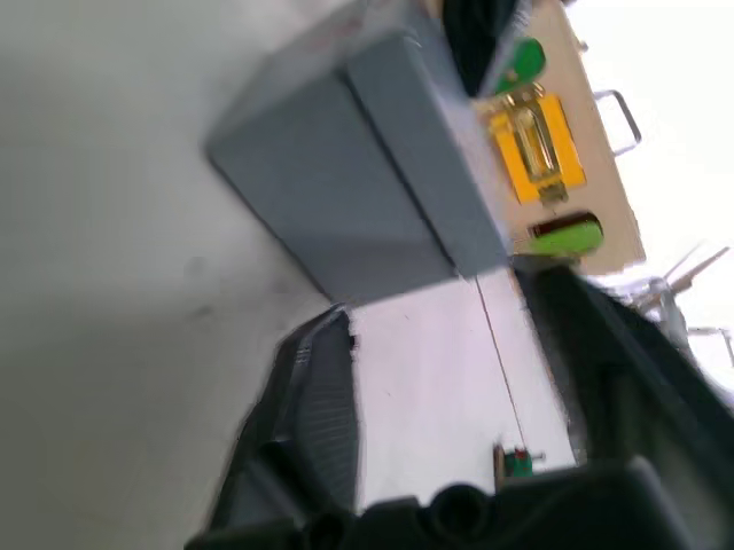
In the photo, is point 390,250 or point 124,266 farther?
point 390,250

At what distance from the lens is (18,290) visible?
0.215ft

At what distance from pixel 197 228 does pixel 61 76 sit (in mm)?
38

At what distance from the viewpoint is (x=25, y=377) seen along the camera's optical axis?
6.4cm

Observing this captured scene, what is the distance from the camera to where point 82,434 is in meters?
0.070

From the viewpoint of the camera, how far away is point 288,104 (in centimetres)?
9.9

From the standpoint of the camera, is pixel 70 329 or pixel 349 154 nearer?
pixel 70 329

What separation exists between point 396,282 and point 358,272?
0.040 ft

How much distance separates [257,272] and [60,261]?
0.053 meters

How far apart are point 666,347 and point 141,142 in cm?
10.2

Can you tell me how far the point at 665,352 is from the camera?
65mm

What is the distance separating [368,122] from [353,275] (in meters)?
0.054

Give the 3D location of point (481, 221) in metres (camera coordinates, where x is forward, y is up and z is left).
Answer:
(0.115, 0.013, -0.029)

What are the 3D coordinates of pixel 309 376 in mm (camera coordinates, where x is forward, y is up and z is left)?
(84, -20, 11)

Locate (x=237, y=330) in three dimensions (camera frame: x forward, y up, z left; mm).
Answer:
(109, -14, 32)

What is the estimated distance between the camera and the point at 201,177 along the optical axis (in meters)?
0.106

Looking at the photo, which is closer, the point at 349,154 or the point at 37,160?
the point at 37,160

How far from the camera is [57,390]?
6.8 centimetres

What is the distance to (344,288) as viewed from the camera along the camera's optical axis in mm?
146

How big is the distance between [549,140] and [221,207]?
0.458 m

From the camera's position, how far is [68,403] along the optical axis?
0.069 meters
